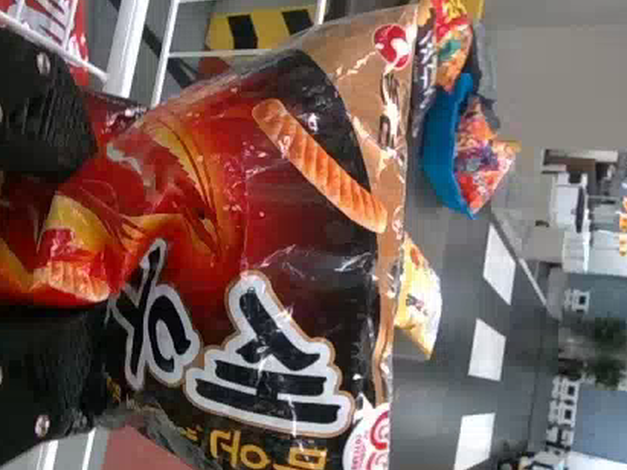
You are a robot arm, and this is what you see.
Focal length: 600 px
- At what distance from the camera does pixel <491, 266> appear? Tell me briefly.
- Measured from the camera, pixel <491, 266> is 5.87 m away.
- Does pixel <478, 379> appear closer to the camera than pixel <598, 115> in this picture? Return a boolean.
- false
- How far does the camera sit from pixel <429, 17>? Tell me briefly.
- The range from the camera to pixel <429, 17> is 1.07 m.
